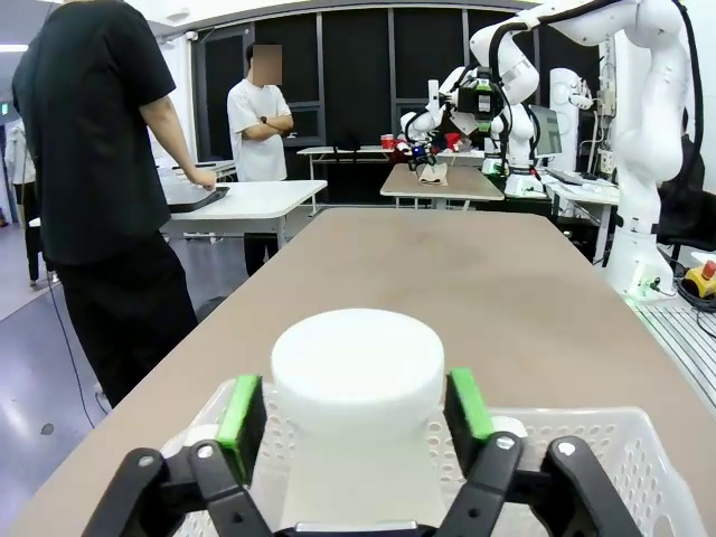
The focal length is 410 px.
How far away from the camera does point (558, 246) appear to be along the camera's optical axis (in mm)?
758

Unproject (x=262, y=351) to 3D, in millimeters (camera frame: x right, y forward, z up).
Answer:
(-102, 426, -82)

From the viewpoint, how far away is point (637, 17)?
591mm

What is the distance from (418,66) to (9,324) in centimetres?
455.1

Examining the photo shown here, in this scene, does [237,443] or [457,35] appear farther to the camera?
[457,35]

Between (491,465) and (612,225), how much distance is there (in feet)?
8.387

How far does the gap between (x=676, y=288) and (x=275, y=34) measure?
4.692 m

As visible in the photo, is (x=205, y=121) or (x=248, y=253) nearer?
(x=248, y=253)

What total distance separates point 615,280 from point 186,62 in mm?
5168

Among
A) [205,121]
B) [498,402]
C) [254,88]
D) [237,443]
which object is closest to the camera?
[237,443]

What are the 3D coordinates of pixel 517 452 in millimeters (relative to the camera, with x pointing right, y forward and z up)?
(42, 94, -47)

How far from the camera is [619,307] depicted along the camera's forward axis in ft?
1.644

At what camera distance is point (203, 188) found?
1.313 m

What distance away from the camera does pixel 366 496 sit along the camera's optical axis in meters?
0.114

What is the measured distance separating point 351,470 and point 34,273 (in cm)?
382.7

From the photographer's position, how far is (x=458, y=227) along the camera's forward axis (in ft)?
2.895

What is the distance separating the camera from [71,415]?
141.0cm

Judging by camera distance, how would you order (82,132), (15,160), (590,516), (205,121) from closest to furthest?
(590,516) → (82,132) → (15,160) → (205,121)

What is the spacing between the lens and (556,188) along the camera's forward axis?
6.339ft

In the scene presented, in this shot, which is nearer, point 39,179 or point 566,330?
point 566,330

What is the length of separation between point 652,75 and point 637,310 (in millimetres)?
537

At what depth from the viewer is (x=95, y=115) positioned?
0.750 m

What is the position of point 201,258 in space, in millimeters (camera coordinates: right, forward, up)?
(-1323, 3294, 144)
